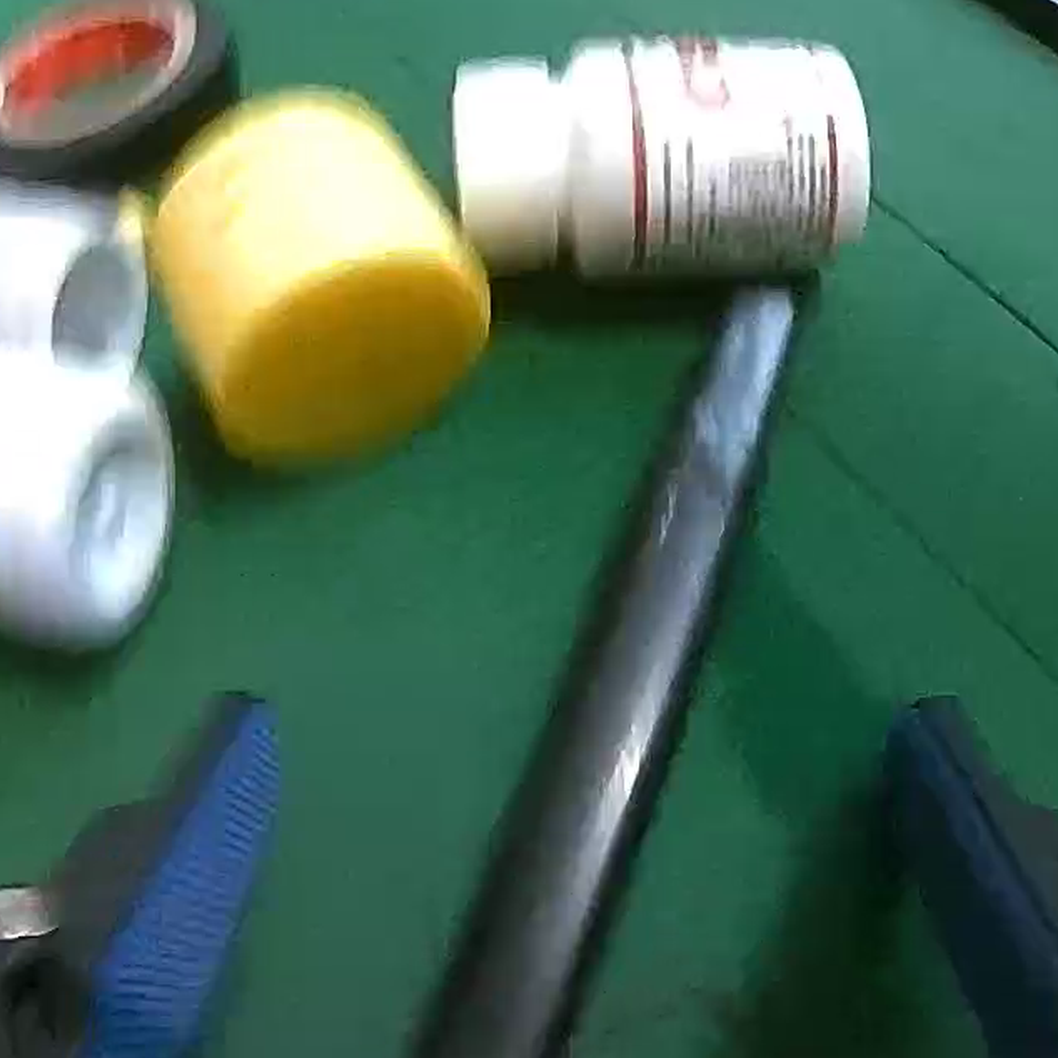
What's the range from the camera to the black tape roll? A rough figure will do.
19 cm
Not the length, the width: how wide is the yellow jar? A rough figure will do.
4 cm
